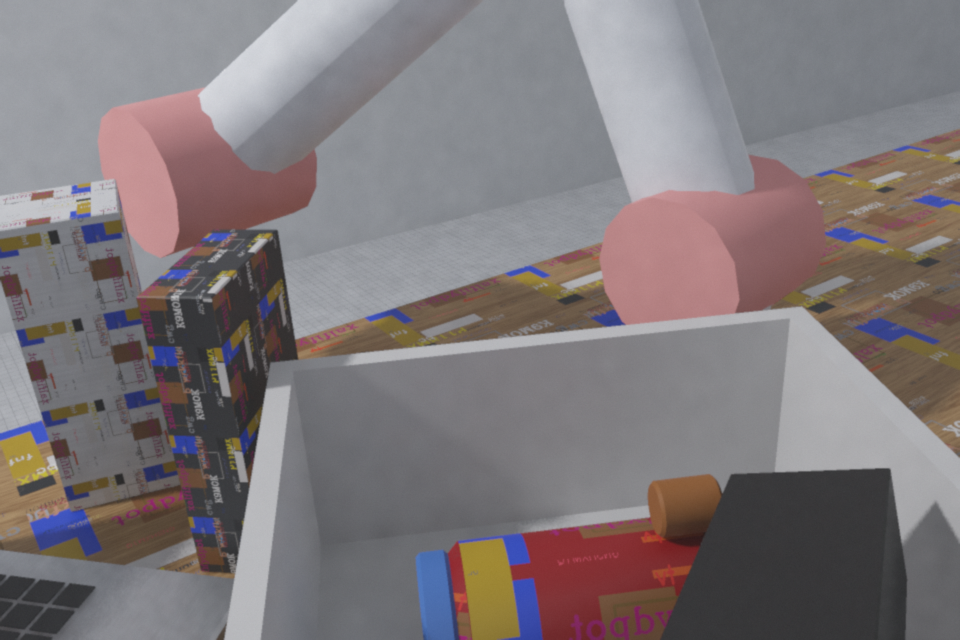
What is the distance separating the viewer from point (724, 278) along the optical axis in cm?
56.7

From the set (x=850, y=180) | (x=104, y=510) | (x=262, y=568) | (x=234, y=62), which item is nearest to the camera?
(x=262, y=568)

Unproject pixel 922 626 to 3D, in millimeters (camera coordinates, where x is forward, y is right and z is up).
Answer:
(414, 196, -136)

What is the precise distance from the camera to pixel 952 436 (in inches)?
24.30

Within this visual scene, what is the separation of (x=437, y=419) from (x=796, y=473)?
0.201 m

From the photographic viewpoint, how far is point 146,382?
1.899ft

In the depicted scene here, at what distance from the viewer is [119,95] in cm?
260.5

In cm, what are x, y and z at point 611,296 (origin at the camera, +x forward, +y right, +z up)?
(63.6, 9.0, 1.6)

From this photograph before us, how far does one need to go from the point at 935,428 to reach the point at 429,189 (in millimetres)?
2699

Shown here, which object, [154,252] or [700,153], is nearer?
[700,153]

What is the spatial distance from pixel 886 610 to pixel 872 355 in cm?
45.1

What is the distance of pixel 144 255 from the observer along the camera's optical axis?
2798 mm

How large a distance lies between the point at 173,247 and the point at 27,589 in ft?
0.777

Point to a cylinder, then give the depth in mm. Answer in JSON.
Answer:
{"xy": [683, 504], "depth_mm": 407}

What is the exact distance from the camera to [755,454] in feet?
1.831

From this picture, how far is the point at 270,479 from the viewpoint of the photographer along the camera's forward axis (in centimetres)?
40.8

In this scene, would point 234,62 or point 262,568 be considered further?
point 234,62

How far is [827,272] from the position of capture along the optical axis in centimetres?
86.5
